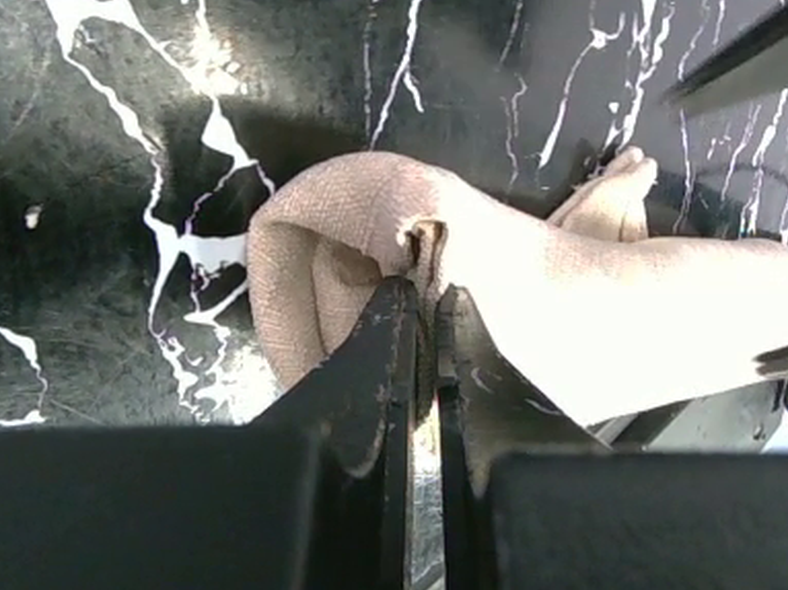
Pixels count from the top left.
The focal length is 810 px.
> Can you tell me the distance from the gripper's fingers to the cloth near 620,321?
3 inches.
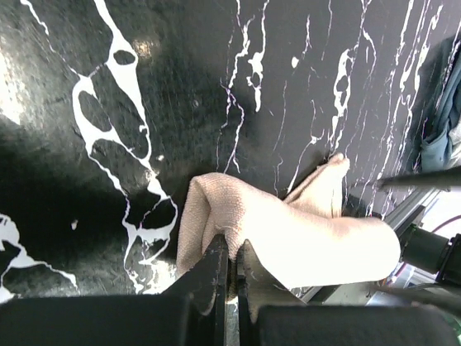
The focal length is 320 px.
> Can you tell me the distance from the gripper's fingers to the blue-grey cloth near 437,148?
16 inches.
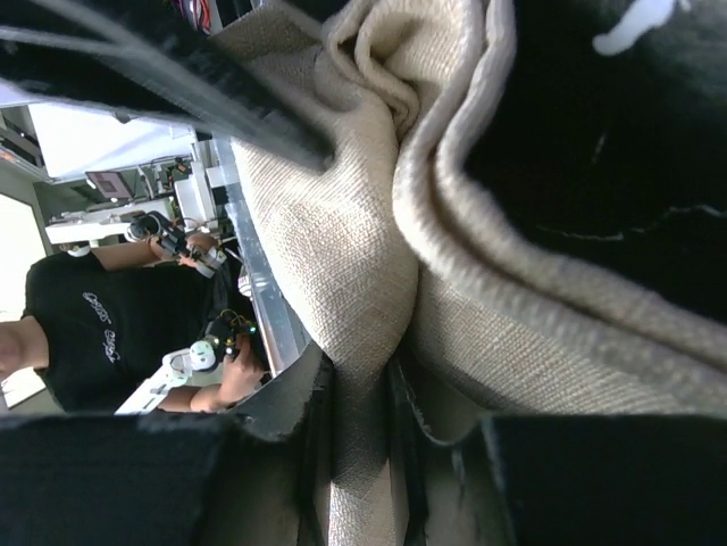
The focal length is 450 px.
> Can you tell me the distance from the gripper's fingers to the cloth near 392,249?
2 inches.
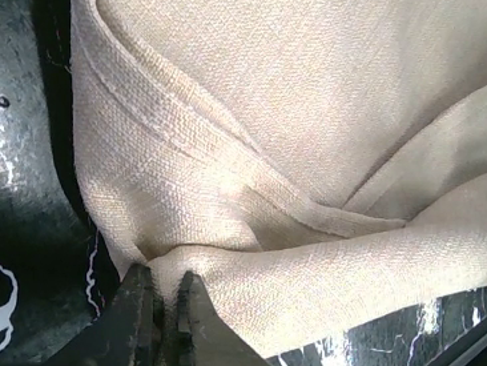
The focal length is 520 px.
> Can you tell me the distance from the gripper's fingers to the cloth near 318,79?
3 inches.
